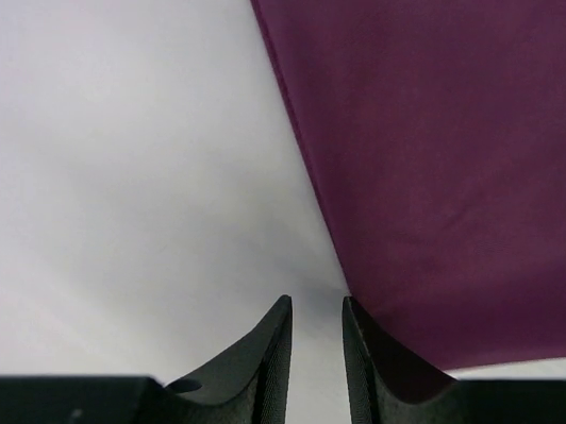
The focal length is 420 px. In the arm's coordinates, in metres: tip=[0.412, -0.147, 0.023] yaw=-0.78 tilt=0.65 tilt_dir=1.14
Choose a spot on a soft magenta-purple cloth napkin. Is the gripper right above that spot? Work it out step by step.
Soft magenta-purple cloth napkin: at (481, 140)
Spot straight below the gripper: (322, 299)
Gap right in the picture ≈ 0.051 m
Gap up in the picture ≈ 0.058 m
Picture right, in the arm's axes = (cos(yaw), sin(yaw)) = (cos(-0.78), sin(-0.78)) = (0.711, -0.703)
Picture up, in the arm's axes = (-sin(yaw), cos(yaw)) = (0.703, 0.711)
Move = gap right · picture right + gap up · picture up = 0.051 · (0.711, -0.703) + 0.058 · (0.703, 0.711) = (0.077, 0.005) m
Goal = tip + move = (0.412, -0.147) + (0.077, 0.005) = (0.489, -0.142) m
Length of the move = √(0.077² + 0.005²) = 0.077 m
Lined up (within 0.02 m)? 0.077 ≥ 0.02, so no
